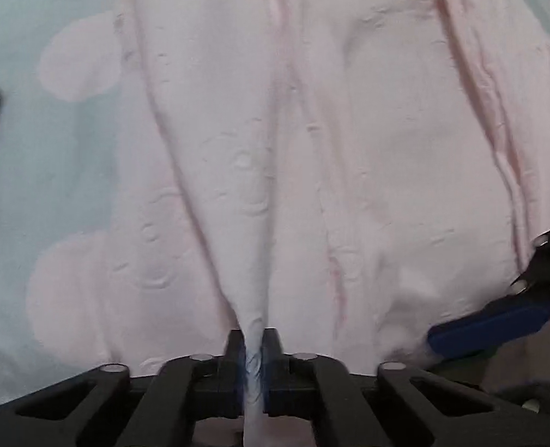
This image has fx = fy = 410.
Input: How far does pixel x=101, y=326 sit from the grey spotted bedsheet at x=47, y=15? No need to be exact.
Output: Roughly 20 centimetres
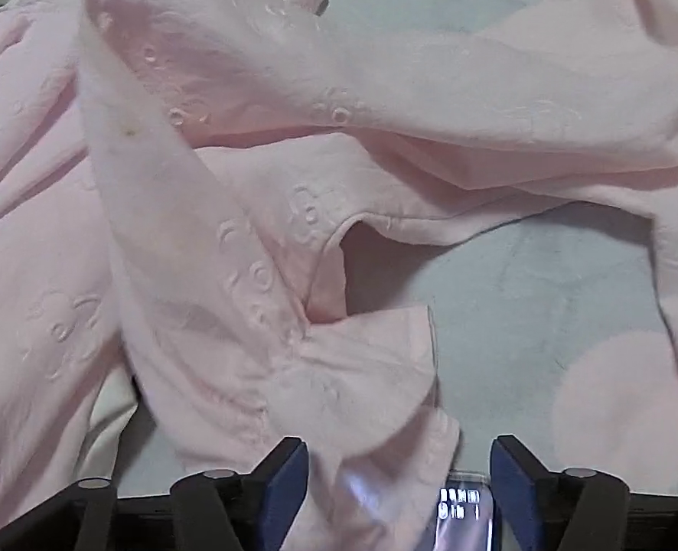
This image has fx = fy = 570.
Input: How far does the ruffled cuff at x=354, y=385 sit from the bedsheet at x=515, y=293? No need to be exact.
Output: Roughly 7 centimetres
